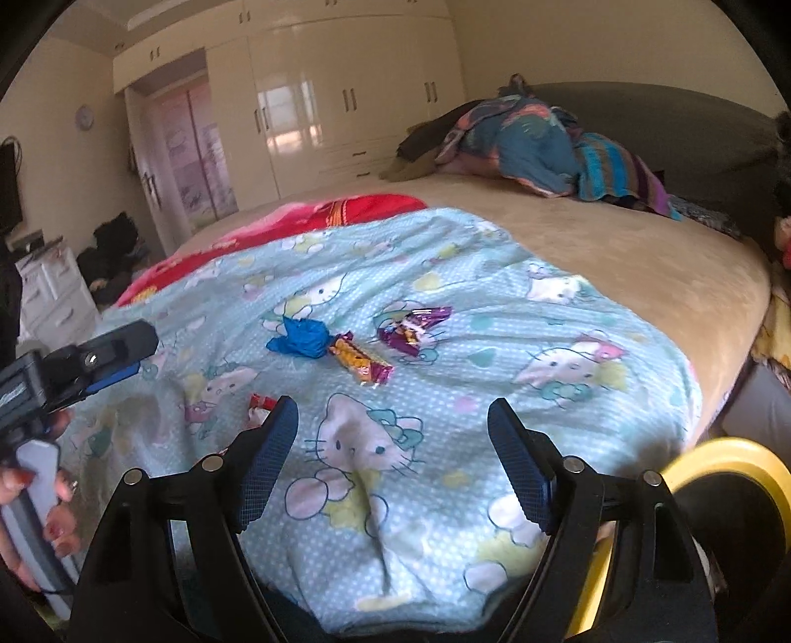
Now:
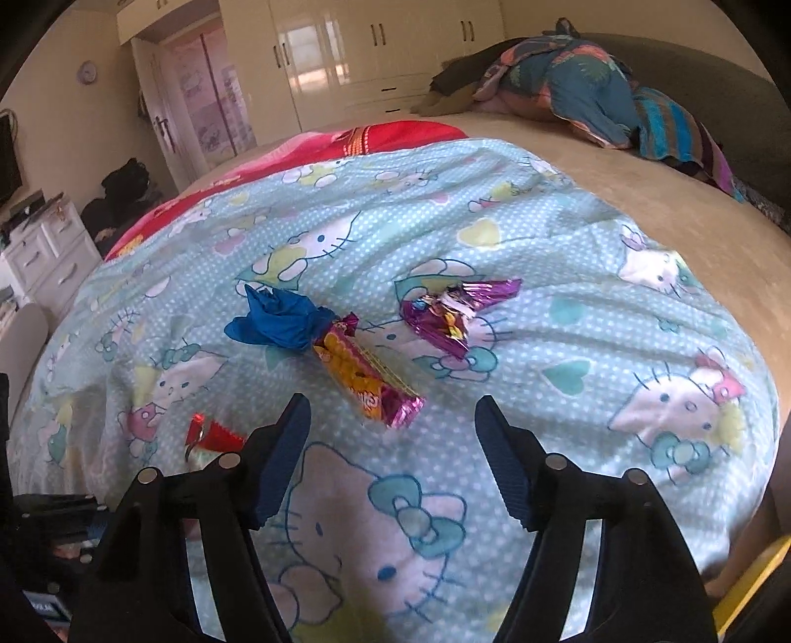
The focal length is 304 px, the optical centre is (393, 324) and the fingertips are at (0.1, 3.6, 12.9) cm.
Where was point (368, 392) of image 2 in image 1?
[363, 366]
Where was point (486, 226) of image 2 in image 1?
[431, 277]
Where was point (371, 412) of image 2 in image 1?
[364, 377]
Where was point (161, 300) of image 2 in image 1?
[204, 331]
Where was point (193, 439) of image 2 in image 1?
[254, 405]
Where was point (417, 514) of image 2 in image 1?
[394, 428]
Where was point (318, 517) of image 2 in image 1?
[337, 436]
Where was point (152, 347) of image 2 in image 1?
[202, 362]
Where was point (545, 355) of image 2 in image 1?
[467, 348]
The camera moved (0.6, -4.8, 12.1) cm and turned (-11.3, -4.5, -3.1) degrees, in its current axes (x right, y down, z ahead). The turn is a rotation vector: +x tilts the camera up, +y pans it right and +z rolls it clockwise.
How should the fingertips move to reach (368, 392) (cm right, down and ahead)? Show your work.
In image 1: (363, 366)
Lens distortion: small
With the camera's turn undone = (363, 366) rotated by (11.3, 4.5, 3.1) degrees = (387, 305)
Shift in y = 305 - 392 = -87 px
Pixels from centre = 305 - 324 = -19 px
Depth = (focal length * move down - pixels from centre * move ahead) / shift = (304 * (-4.8) - (-19) * 12.1) / (-87) = (-1459.2 - (-229.9)) / (-87) = -1229.3 / (-87) = 14.1 cm
Right of the camera = (x - centre x) * depth / focal length = (368 - 393) * 14.1 / 304 = -1.2 cm
Down from the camera = (y - centre y) * depth / focal length = (392 - 324) * 14.1 / 304 = 3.2 cm
From the fingertips = (right, down, depth) - fingertips = (-1.2, 3.2, 14.1) - (0.1, 3.6, 12.9) = (-1.3, -0.4, 1.2) cm
If I closed now, would that point be between the fingertips? maybe
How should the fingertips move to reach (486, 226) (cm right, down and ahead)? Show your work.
In image 1: (431, 277)
Lens distortion: too large to triangulate
Depth ~ 23.4 cm
Right of the camera ~ 7.6 cm
Down from the camera ~ -8.1 cm
From the fingertips = (right, down, depth) - fingertips = (7.6, -8.1, 23.4) - (0.1, 3.6, 12.9) = (7.5, -11.7, 10.5) cm
If I closed now, would that point be between the fingertips? no
